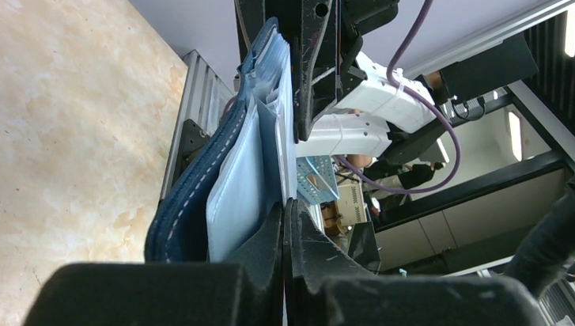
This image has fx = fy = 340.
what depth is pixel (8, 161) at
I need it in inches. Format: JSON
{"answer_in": 11.8}
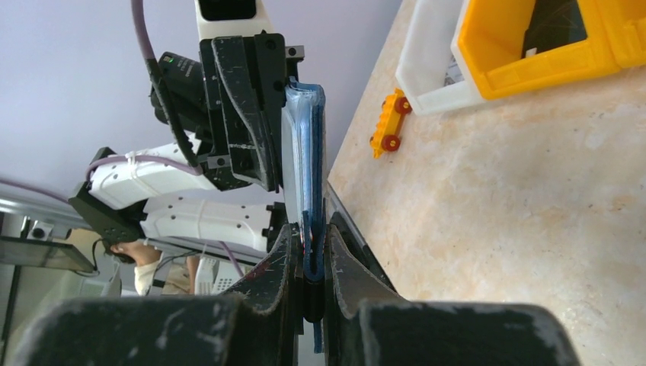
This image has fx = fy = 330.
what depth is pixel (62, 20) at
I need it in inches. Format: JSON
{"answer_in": 24.9}
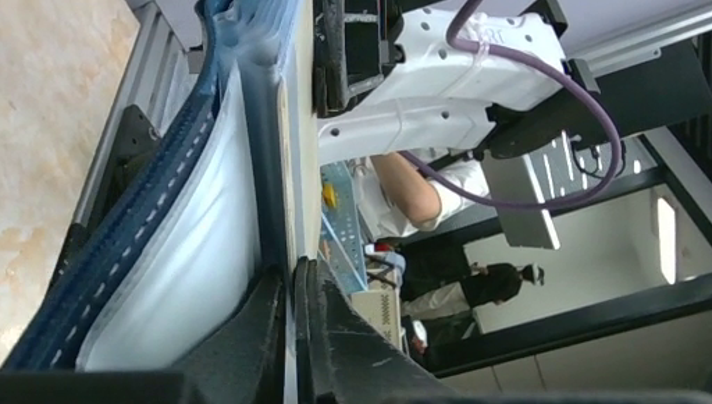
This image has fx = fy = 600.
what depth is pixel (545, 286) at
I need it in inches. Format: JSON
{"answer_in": 176.2}
